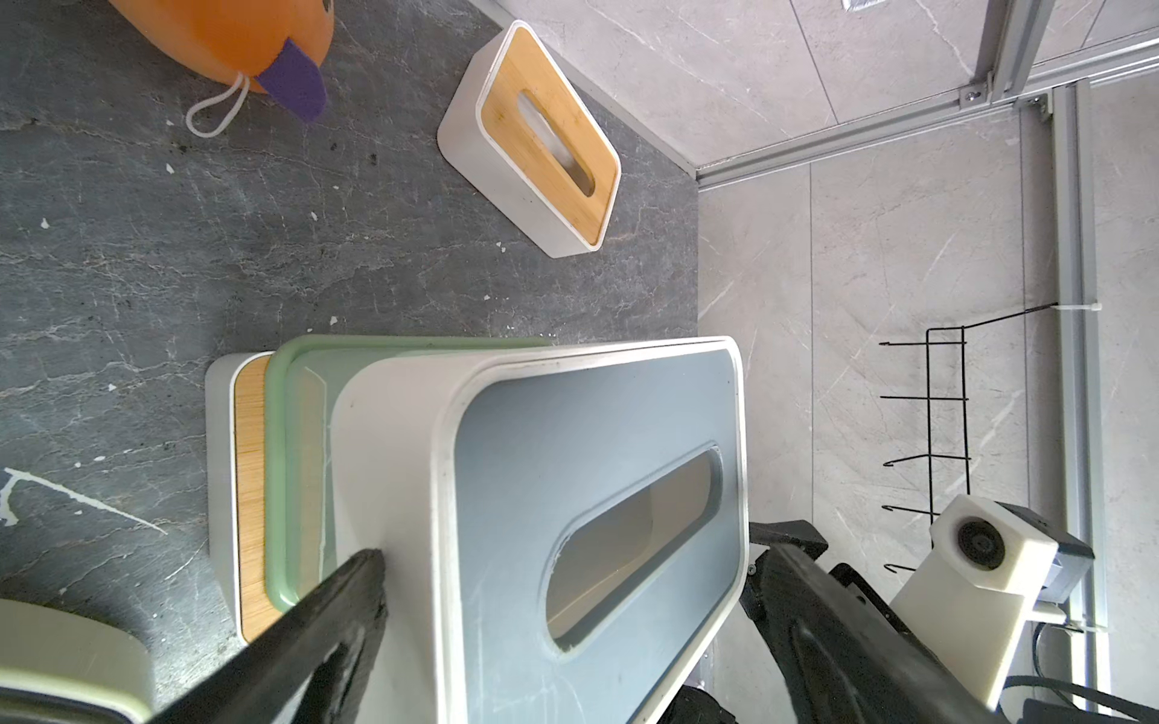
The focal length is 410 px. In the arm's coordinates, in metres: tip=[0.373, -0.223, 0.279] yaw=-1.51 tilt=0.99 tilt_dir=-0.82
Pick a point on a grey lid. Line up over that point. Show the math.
Grey lid: pixel (596, 502)
Spot straight below the gripper: (531, 557)
Offset right in the image ≈ 0.027 m
Offset up in the image ≈ 0.008 m
Image right, in the arm's axes = (cos(yaw), sin(yaw)) = (cos(-1.51), sin(-1.51)) = (0.061, -0.998)
Image up, in the arm's axes = (-sin(yaw), cos(yaw)) = (0.998, 0.061)
Move = offset right × image right + offset up × image up = 0.027 × (0.061, -0.998) + 0.008 × (0.998, 0.061) = (0.010, -0.026) m
Goal = tip + move = (0.373, -0.223) + (0.010, -0.026) = (0.383, -0.249) m
Length of the move = √(0.010² + (-0.026)²) = 0.028 m
Lined up before moving (within 0.02 m)? 0.028 ≥ 0.02, so no
